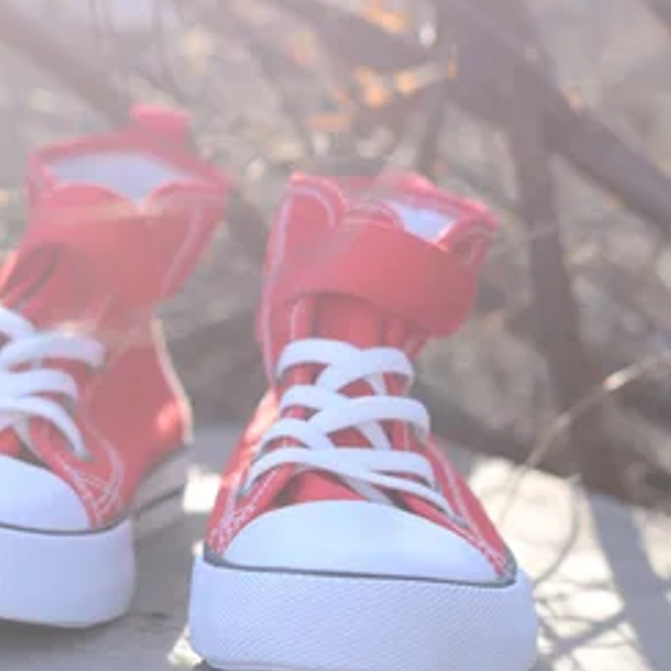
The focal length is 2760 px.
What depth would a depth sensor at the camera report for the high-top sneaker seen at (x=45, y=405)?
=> about 67.9cm
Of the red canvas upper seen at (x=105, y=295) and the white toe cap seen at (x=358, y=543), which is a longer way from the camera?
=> the red canvas upper
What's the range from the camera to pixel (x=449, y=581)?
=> about 60.3cm
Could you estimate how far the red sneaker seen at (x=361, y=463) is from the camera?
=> about 63.5cm
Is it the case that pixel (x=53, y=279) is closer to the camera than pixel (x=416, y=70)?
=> yep
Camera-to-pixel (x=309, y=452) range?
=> about 63.6cm
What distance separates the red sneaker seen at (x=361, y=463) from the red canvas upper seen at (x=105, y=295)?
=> about 10.9cm
